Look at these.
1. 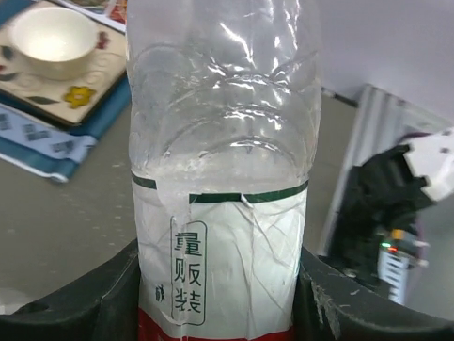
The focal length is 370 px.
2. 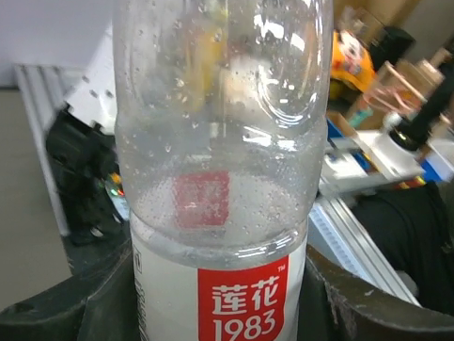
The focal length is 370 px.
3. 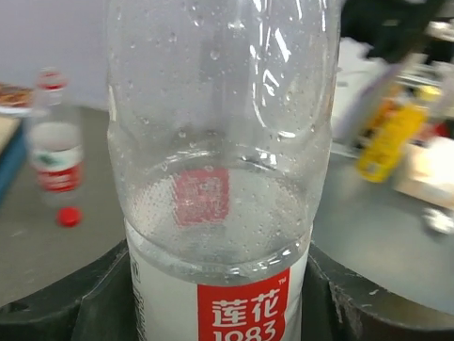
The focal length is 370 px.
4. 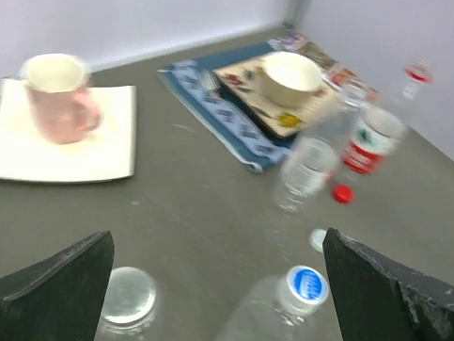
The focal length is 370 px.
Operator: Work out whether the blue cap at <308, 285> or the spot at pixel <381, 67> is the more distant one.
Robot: spot at pixel <381, 67>
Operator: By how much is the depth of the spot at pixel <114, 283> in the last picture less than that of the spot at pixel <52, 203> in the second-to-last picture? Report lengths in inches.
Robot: 9.4
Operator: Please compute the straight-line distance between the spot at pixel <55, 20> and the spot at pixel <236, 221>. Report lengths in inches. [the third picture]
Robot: 29.7
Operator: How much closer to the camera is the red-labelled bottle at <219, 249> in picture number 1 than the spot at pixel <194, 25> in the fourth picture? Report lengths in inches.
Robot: 29.5
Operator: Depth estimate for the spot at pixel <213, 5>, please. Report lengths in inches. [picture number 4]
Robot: 32.5
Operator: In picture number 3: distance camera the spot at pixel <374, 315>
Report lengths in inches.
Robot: 2.6
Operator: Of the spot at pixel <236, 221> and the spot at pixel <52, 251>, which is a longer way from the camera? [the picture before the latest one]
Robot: spot at pixel <52, 251>
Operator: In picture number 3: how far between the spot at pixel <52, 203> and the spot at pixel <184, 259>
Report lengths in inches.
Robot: 21.2
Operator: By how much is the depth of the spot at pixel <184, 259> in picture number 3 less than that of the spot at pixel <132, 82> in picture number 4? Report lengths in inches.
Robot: 24.2
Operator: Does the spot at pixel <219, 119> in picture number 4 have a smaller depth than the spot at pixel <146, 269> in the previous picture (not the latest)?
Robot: no
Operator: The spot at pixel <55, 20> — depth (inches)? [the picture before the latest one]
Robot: 27.3
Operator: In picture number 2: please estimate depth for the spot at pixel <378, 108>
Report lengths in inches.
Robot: 98.5
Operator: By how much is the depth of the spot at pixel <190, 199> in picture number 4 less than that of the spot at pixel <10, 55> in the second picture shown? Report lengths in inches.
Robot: 4.9
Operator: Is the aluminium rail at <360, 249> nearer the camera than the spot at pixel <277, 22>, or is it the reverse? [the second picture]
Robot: spot at pixel <277, 22>
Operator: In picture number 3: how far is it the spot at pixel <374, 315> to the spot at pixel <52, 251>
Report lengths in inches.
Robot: 21.0
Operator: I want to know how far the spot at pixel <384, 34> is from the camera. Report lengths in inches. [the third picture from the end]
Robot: 130.9
